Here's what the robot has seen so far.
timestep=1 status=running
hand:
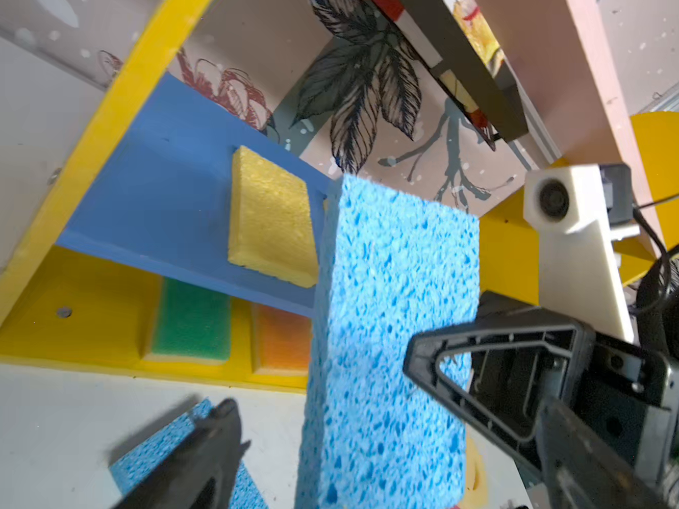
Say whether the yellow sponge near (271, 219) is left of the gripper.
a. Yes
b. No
a.

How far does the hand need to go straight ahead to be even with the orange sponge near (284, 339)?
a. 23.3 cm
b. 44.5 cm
a.

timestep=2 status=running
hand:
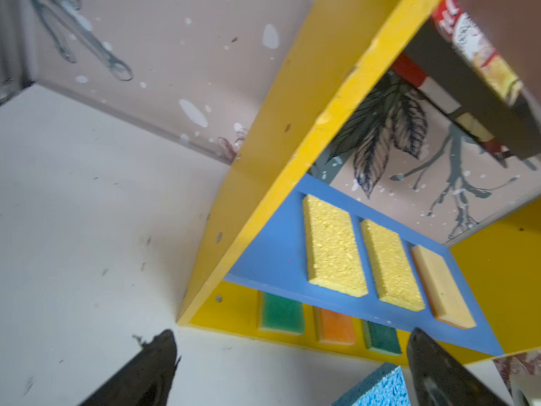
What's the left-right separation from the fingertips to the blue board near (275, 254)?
1.4 cm to the left

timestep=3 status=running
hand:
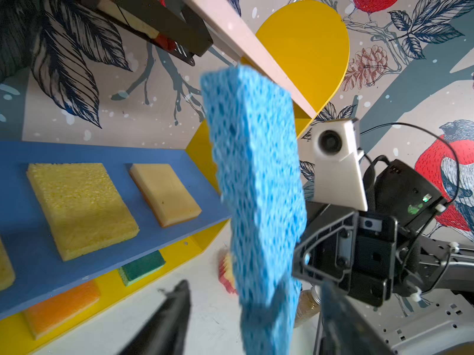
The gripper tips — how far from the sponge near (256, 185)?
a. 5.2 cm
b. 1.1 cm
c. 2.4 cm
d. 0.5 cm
a.

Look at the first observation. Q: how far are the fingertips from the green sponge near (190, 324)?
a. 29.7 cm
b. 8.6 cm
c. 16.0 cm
a.

